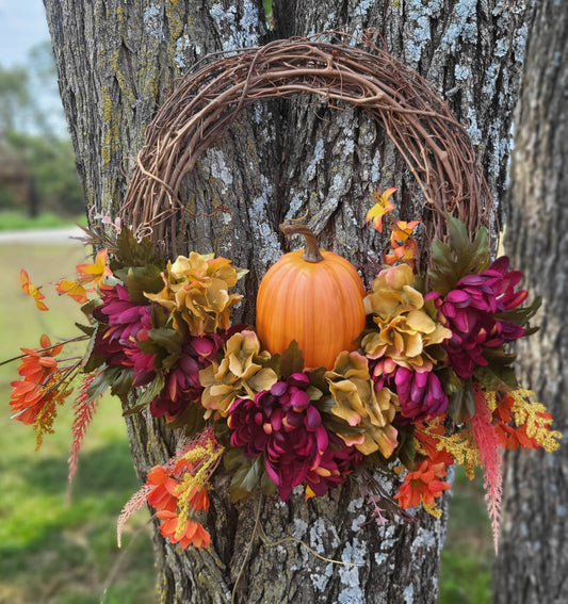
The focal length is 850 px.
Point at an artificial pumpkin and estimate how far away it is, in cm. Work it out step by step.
Pixel: (310, 302)
Edge pixels: (298, 223), (318, 365)
Span in the image = sqrt((318 - 298)^2 + (365 - 223)^2) = 143 px
True span: about 14.9 cm
Distance = focal length * true span / span in the image = 850 * 14.9 / 143 = 88.6 cm
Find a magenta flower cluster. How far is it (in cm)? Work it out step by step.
Pixel: (143, 364)
Edge pixels: (98, 306), (200, 395)
Span in the image = sqrt((200 - 98)^2 + (395 - 306)^2) = 135 px
True span: about 14.0 cm
Distance = focal length * true span / span in the image = 850 * 14.0 / 135 = 88.1 cm
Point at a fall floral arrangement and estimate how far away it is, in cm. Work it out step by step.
Pixel: (296, 368)
Edge pixels: (19, 368), (514, 372)
Span in the image = sqrt((514 - 19)^2 + (372 - 368)^2) = 495 px
True span: about 50.9 cm
Distance = focal length * true span / span in the image = 850 * 50.9 / 495 = 87.4 cm
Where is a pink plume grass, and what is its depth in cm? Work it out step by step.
Pixel: (489, 461)
Edge pixels: (476, 389), (498, 551)
Span in the image = sqrt((498 - 476)^2 + (551 - 389)^2) = 163 px
True span: about 17.3 cm
Distance = focal length * true span / span in the image = 850 * 17.3 / 163 = 90.2 cm
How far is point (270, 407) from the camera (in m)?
0.85
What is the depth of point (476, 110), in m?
0.97
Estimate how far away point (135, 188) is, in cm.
95.0
